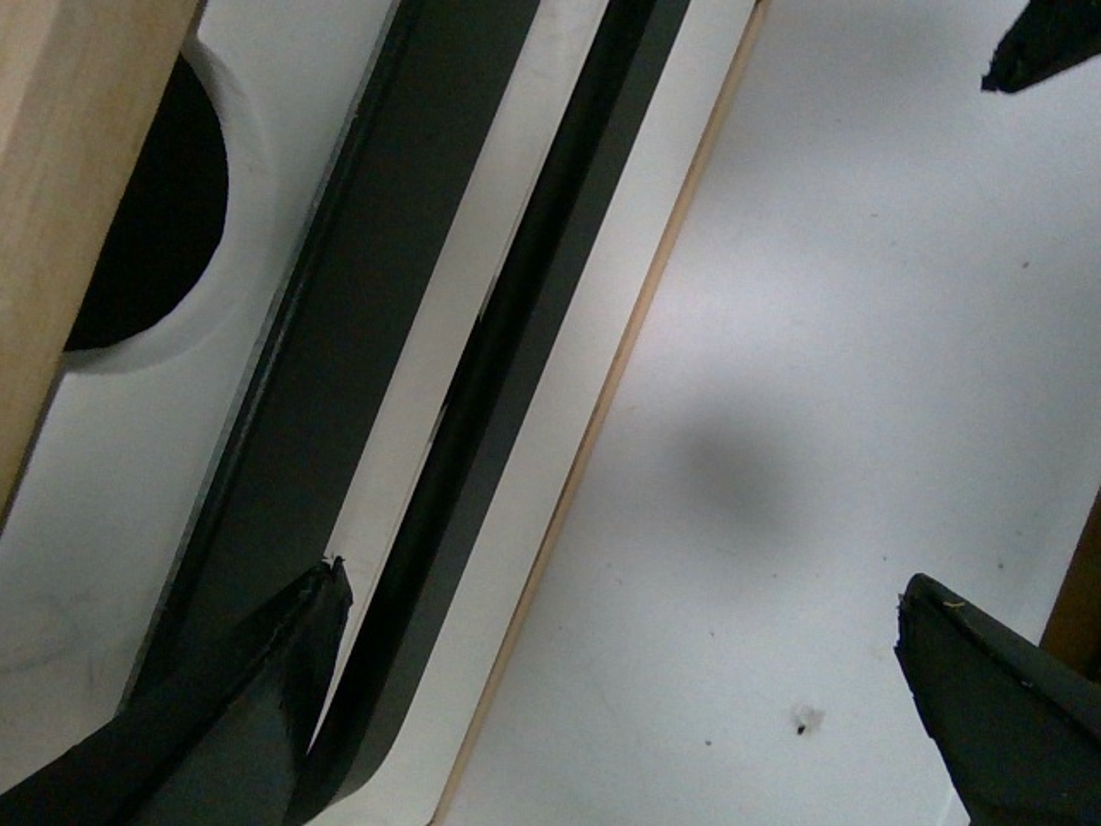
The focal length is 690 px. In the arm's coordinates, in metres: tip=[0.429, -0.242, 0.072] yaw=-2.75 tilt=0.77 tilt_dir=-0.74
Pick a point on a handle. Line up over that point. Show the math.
Handle: pixel (516, 362)
Where the gripper would land: (737, 550)
Gap right in the picture ≈ -0.015 m
Gap up in the picture ≈ 0.031 m
Picture right, in the arm's axes = (cos(yaw), sin(yaw)) = (cos(-2.75), sin(-2.75)) = (-0.924, -0.382)
Picture up, in the arm's axes = (-sin(yaw), cos(yaw)) = (0.382, -0.924)
Move = gap right × picture right + gap up × picture up = -0.015 × (-0.924, -0.382) + 0.031 × (0.382, -0.924) = (0.026, -0.023) m
Target = tip + move = (0.429, -0.242) + (0.026, -0.023) = (0.455, -0.265) m
Distance to move = √(0.026² + (-0.023)²) = 0.035 m
Lined up before moving (within 0.02 m)? 0.035 ≥ 0.02, so no
